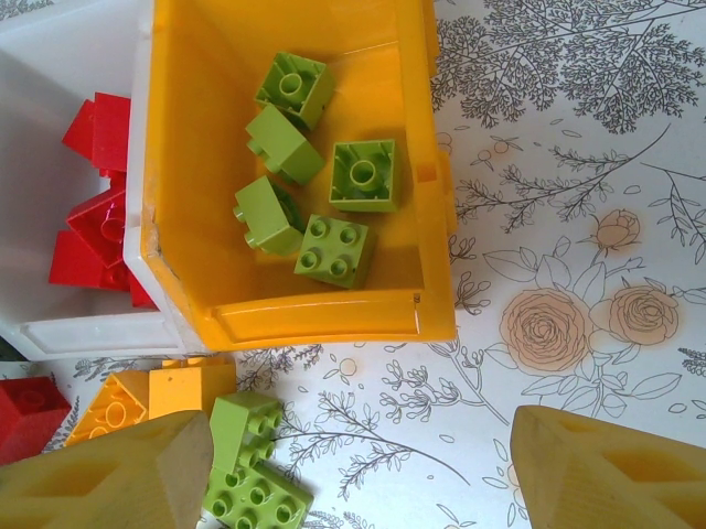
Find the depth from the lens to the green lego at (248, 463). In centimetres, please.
I'd estimate 20.3 centimetres.
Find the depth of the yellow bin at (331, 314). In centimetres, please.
I'd estimate 18.6 centimetres.
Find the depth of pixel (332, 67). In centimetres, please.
I'd estimate 25.1 centimetres.
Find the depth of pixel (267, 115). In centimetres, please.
I'd estimate 22.0 centimetres.
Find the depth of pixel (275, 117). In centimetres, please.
I'd estimate 21.8 centimetres.
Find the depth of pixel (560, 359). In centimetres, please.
I'd estimate 19.4 centimetres.
